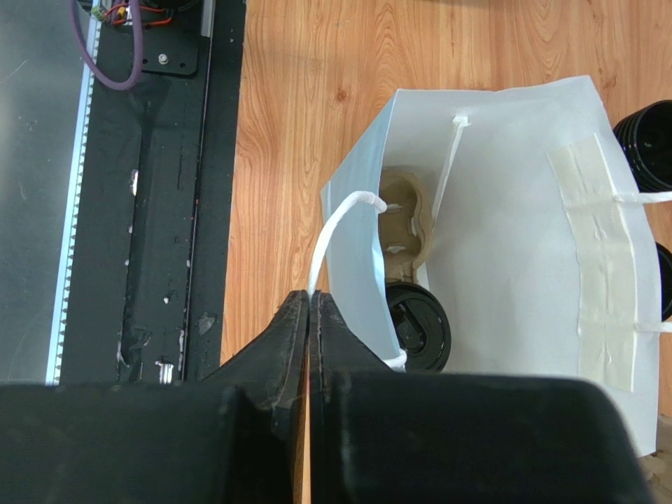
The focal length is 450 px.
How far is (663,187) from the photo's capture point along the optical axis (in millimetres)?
443

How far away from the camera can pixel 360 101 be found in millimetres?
527

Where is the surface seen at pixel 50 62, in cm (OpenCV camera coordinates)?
(-30.4, -20.2, 45.9)

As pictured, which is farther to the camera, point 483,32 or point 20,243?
point 483,32

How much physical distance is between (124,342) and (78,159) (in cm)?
19.6

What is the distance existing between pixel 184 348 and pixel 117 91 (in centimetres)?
28.4

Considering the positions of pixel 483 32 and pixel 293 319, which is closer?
pixel 293 319

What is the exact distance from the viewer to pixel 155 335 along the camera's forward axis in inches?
17.76

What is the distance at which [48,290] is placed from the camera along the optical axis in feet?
1.42

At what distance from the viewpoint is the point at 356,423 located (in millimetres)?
33

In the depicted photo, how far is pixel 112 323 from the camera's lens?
0.44 meters

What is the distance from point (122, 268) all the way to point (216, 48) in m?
0.27

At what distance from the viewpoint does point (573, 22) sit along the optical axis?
1.953 feet

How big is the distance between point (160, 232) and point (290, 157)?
163 millimetres

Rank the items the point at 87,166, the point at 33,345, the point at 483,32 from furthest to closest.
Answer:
the point at 483,32
the point at 87,166
the point at 33,345

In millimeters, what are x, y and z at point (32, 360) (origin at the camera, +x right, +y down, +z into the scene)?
(-299, 107, 424)

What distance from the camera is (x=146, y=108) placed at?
0.47 metres

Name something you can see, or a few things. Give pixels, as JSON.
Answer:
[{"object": "bag", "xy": [518, 210]}, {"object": "cardboard carrier", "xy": [404, 220]}]
